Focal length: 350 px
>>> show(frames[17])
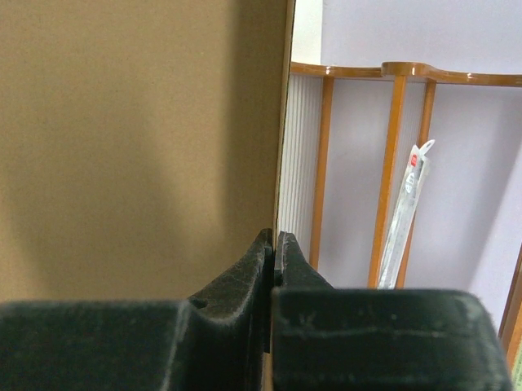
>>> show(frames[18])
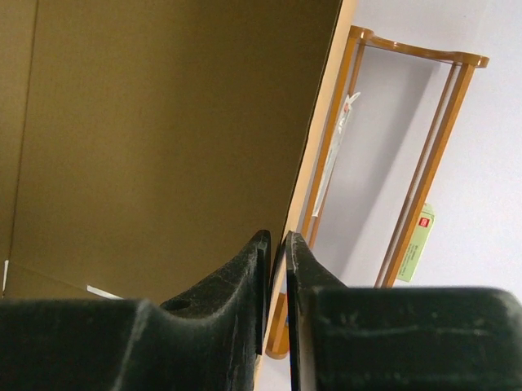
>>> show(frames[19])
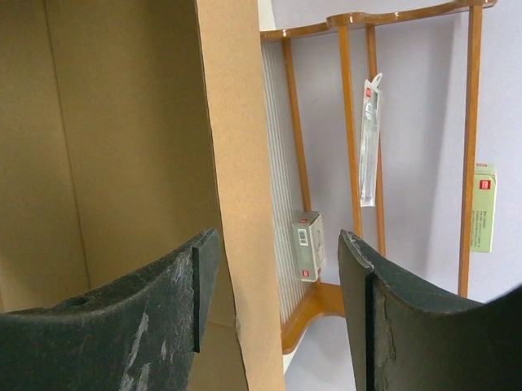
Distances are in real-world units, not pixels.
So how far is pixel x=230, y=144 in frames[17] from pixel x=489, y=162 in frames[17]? They're about 365 mm apart.
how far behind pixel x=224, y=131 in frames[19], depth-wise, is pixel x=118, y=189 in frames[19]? Just about 111 mm.
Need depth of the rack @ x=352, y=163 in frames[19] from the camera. 438 mm, roughly.
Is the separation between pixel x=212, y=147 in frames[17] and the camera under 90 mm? No
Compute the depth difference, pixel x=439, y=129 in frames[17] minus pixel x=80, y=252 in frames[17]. Pixel x=439, y=129 in frames[17] sits 222 mm further back.
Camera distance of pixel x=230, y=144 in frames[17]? Around 179 mm.
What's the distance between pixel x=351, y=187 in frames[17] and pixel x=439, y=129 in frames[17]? The distance is about 145 mm.
